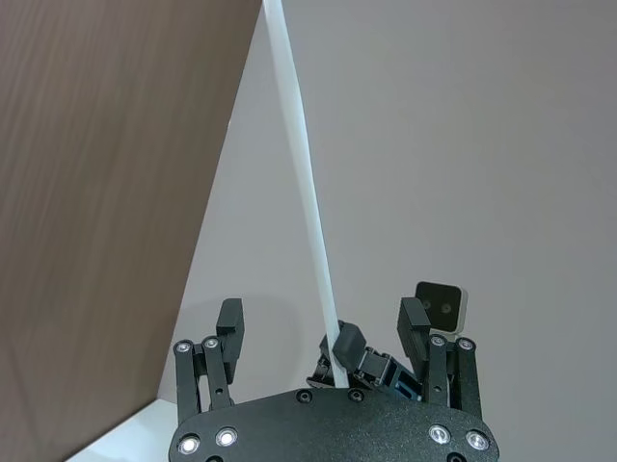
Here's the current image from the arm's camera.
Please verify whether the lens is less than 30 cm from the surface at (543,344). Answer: nope
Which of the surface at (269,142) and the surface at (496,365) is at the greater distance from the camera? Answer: My answer is the surface at (269,142).
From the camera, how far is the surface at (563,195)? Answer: About 64.5 cm from the camera.
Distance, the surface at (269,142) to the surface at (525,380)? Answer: Roughly 63.3 cm in a straight line.
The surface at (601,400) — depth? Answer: Its depth is about 60.7 cm.
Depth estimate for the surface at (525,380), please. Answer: I'd estimate 63.0 cm.
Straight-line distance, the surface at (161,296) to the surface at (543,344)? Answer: About 66.6 cm.
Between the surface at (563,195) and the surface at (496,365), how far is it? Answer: roughly 31.2 cm
